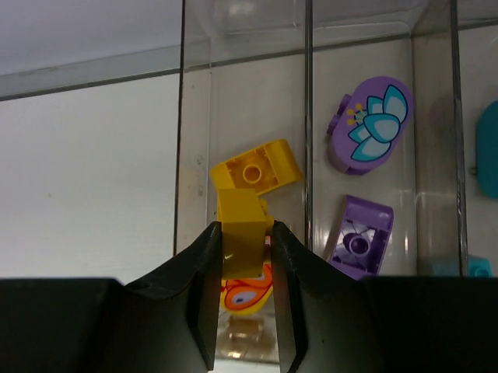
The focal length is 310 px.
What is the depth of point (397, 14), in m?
0.22
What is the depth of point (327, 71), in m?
0.24
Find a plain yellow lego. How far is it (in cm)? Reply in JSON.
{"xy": [267, 167], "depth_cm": 21.7}
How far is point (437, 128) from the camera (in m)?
0.21
